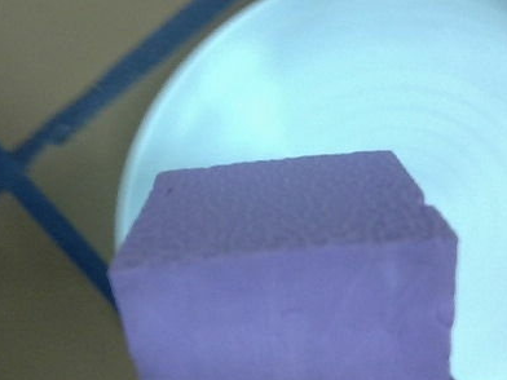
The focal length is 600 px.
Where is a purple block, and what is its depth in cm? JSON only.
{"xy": [287, 300], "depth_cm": 10.6}
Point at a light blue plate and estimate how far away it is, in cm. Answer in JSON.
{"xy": [501, 169], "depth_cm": 20.8}
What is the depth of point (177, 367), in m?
0.112
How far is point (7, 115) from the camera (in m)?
0.219
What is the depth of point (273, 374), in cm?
11.2
